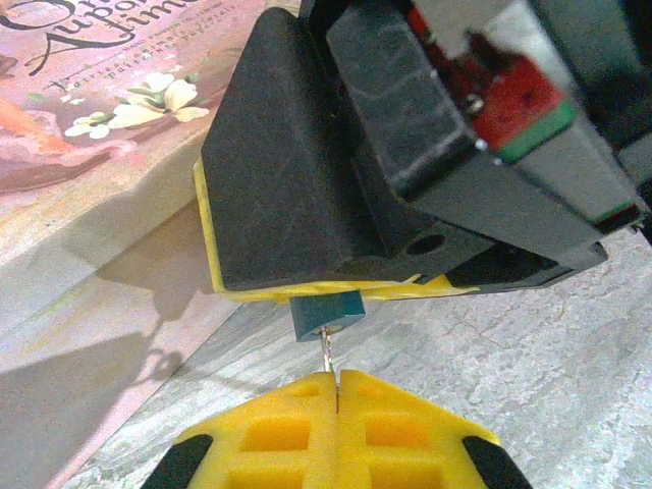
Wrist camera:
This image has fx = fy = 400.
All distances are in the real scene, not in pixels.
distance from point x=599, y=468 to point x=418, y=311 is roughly 8 cm
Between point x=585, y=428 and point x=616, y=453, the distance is 1 cm.
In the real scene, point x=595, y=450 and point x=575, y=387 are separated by 2 cm, point to point.
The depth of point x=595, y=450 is 14 cm.
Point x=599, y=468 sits 13 cm from the camera.
